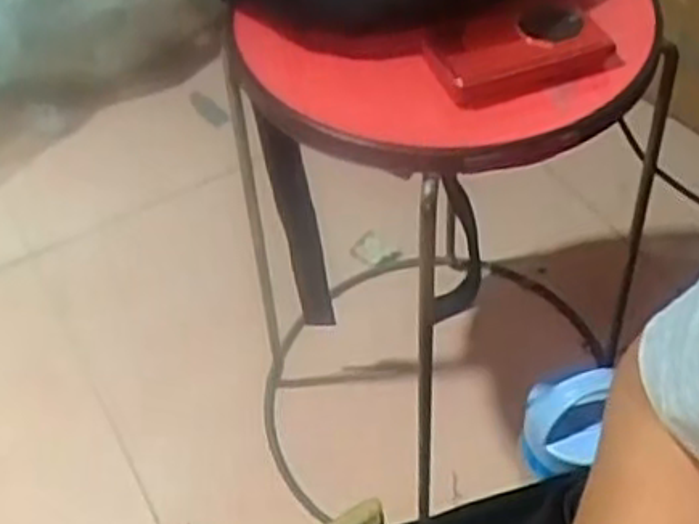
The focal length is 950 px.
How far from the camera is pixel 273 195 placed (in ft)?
2.84

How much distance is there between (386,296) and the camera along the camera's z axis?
1.08 meters

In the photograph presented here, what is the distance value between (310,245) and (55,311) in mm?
314

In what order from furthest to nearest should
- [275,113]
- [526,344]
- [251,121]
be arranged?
[526,344]
[251,121]
[275,113]

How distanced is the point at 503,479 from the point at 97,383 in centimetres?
43.2

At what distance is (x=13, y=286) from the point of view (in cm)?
112.0

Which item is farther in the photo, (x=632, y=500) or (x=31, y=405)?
(x=31, y=405)

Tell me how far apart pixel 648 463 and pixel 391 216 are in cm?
73.9

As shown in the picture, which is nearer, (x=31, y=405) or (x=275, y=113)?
(x=275, y=113)

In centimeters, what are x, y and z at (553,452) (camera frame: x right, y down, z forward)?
(14.7, 13.7, 68.8)

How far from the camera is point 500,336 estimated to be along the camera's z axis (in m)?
1.09

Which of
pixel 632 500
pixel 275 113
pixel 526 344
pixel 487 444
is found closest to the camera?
pixel 632 500

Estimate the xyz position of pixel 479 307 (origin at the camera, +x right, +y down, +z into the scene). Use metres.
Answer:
(0.149, 0.052, 1.088)

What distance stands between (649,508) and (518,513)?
125 millimetres

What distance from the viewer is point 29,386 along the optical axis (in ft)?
3.36

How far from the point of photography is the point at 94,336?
41.26 inches

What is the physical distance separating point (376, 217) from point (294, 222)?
0.775 ft

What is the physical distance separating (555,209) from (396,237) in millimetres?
198

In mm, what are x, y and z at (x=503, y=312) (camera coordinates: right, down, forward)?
(178, 58, 1094)

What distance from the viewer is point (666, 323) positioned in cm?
41.9

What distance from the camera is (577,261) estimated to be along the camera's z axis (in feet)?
3.75

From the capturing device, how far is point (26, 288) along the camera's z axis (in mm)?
1111

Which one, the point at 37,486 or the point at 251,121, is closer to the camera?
the point at 251,121
